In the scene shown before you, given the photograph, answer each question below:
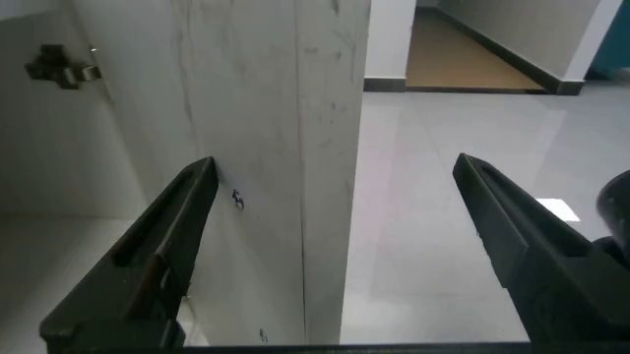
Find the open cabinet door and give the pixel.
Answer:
[267, 147]

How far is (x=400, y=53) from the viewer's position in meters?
1.504

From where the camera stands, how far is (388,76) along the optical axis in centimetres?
155.5
